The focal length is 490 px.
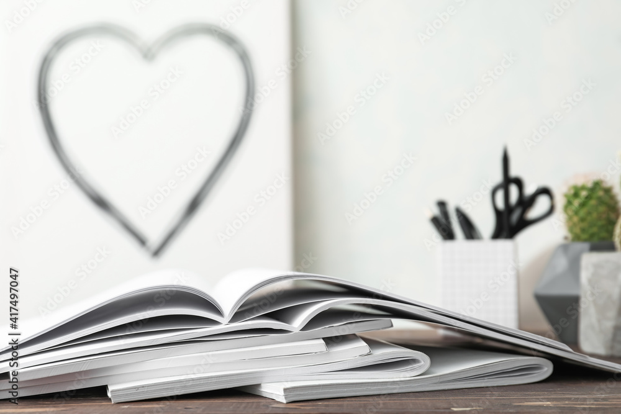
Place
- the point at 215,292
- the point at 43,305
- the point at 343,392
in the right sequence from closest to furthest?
the point at 343,392 < the point at 215,292 < the point at 43,305

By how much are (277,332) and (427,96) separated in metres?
0.77

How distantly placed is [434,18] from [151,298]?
0.88 metres

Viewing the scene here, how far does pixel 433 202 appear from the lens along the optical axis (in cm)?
100

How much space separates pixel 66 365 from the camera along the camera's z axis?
34cm

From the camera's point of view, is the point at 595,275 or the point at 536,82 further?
the point at 536,82

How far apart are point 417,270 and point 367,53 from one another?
46 centimetres

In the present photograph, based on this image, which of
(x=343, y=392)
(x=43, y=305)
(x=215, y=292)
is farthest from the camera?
(x=43, y=305)

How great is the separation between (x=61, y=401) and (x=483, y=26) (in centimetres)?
100

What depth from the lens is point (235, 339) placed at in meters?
0.36

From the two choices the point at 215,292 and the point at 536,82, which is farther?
the point at 536,82

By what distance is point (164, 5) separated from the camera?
1.00 m

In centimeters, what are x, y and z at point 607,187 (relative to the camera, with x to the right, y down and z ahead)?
(45, -3, 74)

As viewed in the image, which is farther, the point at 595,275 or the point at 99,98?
the point at 99,98

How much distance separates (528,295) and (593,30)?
562mm

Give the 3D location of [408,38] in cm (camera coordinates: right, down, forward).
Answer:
(21, -35, 102)

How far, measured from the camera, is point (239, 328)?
356mm

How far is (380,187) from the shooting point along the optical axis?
1.00 meters

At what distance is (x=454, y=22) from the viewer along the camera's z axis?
3.36 feet

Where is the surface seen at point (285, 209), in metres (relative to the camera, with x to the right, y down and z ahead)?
(-0.05, 0.00, 0.95)

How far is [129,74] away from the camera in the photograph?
987 millimetres

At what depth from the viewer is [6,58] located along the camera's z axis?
0.97 meters

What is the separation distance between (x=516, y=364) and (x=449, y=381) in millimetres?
66
